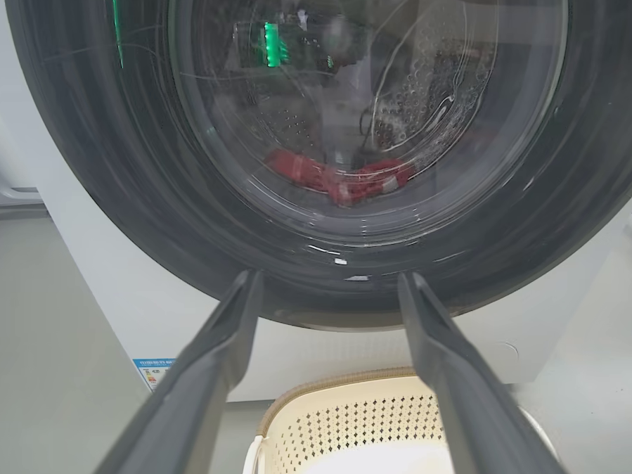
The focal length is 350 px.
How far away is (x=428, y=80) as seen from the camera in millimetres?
305

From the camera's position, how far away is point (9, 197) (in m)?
0.893

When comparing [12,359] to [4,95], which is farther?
[12,359]

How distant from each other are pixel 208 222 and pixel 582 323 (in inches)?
26.97

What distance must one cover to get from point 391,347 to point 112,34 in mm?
404

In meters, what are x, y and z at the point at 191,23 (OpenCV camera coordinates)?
(-0.090, -0.154, 0.247)

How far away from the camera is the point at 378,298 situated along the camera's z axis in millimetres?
326

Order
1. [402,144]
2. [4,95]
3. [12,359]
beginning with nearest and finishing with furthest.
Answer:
[4,95], [402,144], [12,359]

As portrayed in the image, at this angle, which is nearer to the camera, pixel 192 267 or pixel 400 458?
pixel 192 267

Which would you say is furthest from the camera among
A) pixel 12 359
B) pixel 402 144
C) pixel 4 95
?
pixel 12 359

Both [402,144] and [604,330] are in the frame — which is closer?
[402,144]

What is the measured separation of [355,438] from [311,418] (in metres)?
0.075

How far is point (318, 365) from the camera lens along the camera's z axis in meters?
0.443

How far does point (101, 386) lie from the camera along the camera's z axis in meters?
0.537

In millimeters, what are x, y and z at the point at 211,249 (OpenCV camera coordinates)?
(-89, 11, 302)

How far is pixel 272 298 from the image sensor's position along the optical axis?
32.6 cm

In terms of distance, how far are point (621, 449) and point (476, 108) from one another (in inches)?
19.52

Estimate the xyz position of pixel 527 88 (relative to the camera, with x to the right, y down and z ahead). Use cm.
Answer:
(17.0, -12.0, 26.3)

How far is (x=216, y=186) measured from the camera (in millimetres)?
301

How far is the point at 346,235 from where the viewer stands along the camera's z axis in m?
0.338

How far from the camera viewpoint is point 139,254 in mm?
337

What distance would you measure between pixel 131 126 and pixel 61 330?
0.541 m

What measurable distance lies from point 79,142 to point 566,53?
0.340m
